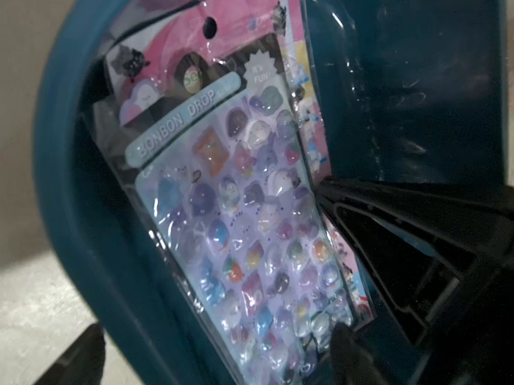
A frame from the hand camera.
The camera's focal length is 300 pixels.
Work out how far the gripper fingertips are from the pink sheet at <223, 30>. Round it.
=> 4 in
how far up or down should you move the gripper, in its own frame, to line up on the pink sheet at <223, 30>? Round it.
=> 3 in up
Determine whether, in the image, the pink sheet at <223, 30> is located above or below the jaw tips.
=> above
